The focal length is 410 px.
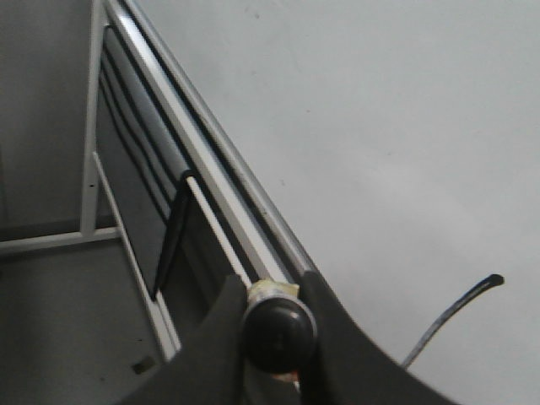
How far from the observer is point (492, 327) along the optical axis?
21.6 cm

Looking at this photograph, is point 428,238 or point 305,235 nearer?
point 428,238

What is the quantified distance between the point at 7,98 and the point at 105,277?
22.67 inches

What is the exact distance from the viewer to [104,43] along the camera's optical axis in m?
0.756

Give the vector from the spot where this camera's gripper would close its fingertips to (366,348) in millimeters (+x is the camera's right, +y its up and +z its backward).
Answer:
(16, 4, 42)

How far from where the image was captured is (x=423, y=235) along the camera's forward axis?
0.799ft

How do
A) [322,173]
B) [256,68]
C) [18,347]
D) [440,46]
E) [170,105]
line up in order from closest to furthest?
1. [440,46]
2. [322,173]
3. [256,68]
4. [170,105]
5. [18,347]

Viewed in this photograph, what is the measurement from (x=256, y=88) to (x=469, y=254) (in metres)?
0.231

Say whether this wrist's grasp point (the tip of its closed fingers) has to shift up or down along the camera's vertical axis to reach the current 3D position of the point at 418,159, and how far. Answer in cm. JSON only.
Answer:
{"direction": "up", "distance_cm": 5.2}

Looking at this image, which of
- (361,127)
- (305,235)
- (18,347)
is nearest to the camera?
(361,127)

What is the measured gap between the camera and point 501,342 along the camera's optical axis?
0.697 ft

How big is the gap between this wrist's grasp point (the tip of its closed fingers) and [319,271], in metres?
0.218

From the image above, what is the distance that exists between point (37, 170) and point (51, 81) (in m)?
0.244

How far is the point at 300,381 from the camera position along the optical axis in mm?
100

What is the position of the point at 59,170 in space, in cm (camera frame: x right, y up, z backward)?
(-50.9, 5.5, -99.2)

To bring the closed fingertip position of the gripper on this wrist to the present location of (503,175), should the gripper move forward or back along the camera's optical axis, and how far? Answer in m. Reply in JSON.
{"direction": "forward", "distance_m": 0.086}

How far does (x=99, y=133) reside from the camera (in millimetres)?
867

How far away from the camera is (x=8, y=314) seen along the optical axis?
40.60 inches

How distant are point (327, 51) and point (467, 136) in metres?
0.122

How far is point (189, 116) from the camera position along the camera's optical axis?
520mm

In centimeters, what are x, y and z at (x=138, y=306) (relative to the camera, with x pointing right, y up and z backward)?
(-37.6, -31.5, -116.0)

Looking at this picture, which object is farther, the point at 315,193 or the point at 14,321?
the point at 14,321

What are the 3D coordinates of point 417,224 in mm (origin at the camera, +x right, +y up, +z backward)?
(86, -18, -247)

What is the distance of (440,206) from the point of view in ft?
0.762

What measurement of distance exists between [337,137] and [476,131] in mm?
101

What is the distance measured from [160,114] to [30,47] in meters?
0.365

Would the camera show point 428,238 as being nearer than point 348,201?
Yes
